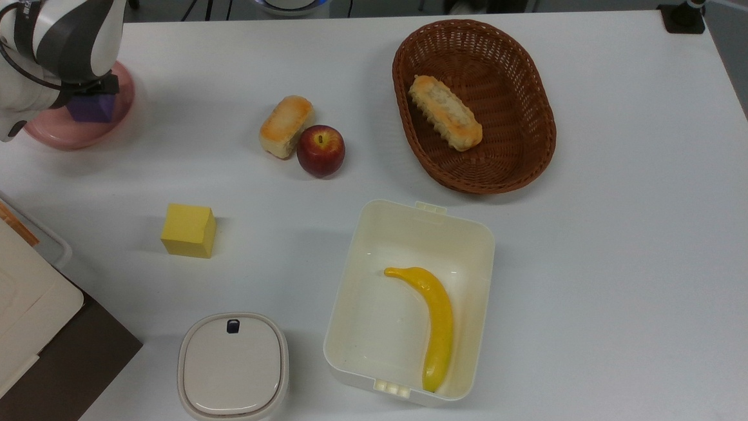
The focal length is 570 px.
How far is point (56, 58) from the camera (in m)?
0.635
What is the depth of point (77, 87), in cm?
83.4
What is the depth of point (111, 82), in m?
0.873
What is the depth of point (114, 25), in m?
0.658
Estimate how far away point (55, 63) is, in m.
0.643
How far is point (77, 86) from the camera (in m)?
0.833
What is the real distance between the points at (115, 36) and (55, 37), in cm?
6.5
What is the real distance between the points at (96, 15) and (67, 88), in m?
0.210
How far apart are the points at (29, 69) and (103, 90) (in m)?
0.151
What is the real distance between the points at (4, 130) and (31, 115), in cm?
4.0
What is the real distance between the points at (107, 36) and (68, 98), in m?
0.213
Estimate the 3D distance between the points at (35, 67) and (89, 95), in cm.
16.3
